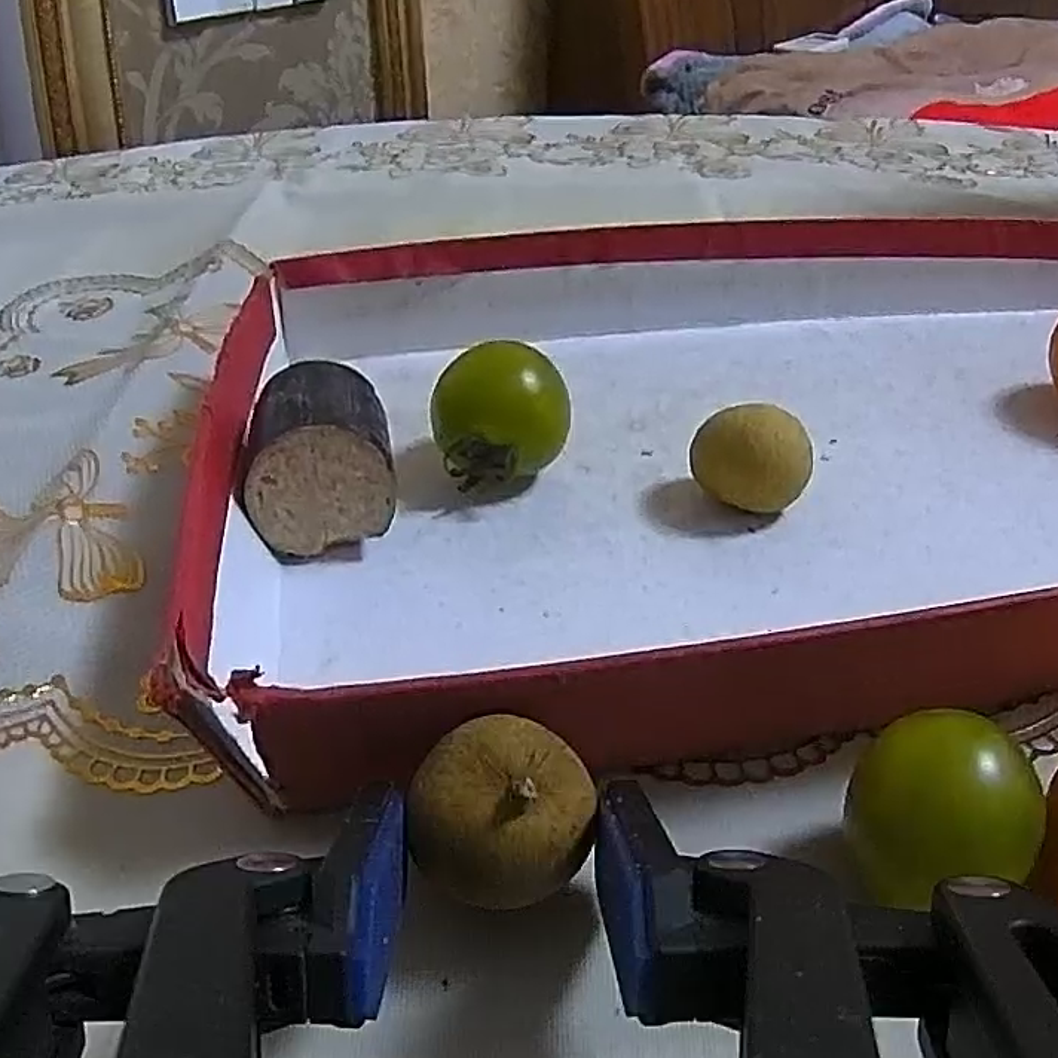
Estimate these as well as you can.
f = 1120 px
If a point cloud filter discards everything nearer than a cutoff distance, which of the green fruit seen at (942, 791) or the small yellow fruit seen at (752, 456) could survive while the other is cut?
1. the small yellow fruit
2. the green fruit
1
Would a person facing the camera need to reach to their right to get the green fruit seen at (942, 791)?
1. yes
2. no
2
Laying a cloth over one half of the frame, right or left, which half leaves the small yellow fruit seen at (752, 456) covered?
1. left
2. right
2
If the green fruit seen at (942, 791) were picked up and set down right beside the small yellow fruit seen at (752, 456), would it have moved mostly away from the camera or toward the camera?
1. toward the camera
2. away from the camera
2
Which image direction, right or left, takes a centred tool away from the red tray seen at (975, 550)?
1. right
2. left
2
